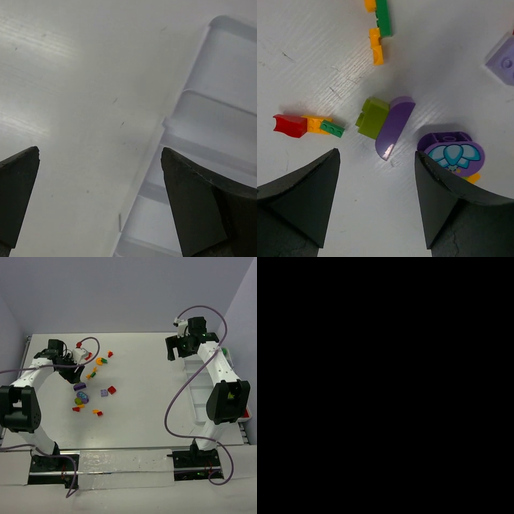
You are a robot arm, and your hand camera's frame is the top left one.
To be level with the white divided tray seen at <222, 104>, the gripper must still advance 13.4 cm.
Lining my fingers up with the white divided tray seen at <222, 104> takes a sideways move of 16.7 cm to the right.
